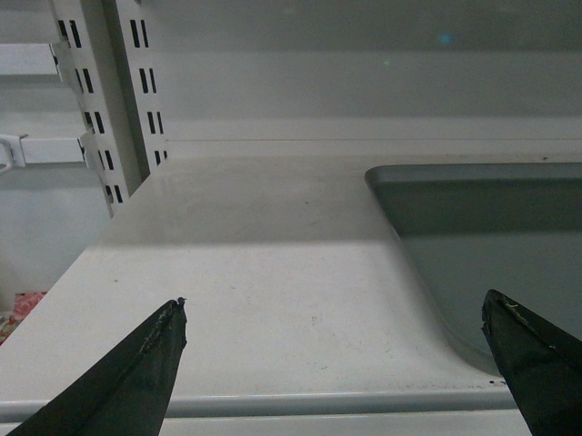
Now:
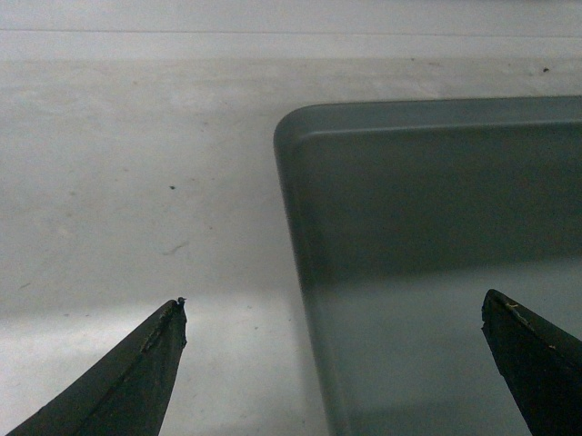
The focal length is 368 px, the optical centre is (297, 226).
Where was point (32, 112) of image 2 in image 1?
[221, 175]
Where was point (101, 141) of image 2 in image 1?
[262, 186]
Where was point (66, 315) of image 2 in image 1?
[261, 243]
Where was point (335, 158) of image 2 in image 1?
[401, 192]
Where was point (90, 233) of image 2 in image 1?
[265, 217]
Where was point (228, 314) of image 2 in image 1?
[347, 246]
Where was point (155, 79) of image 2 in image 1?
[286, 163]
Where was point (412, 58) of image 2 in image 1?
[448, 154]
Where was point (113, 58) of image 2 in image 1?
[261, 154]
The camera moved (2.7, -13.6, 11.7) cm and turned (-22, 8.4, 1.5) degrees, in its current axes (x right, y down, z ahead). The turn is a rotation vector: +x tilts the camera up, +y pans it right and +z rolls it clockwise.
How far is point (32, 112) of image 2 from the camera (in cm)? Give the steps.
In image 1: (221, 175)
Lens distortion: small
With the camera's turn undone = (221, 175) rotated by (22, -8.4, -1.5) degrees = (142, 11)
Shift in x = 142 - 32 = 110 px
Pixels from centre = 142 - 297 = -155 px
Depth = (focal length * move right - pixels from centre * move ahead) / shift = (368 * 2.7 - (-155) * 11.7) / 110 = (993.6 - (-1813.5)) / 110 = 2807.1 / 110 = 25.5 cm
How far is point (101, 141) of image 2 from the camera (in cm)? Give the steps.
In image 1: (262, 186)
Lens distortion: small
With the camera's turn undone = (262, 186) rotated by (22, -8.4, -1.5) degrees = (194, 27)
Shift in y = 27 - 141 = -114 px
Pixels from centre = 27 - 226 = -199 px
Depth = (focal length * move down - pixels from centre * move ahead) / shift = (368 * (-13.6) - (-199) * 11.7) / (-114) = (-5004.8 - (-2328.3)) / (-114) = -2676.5 / (-114) = 23.5 cm
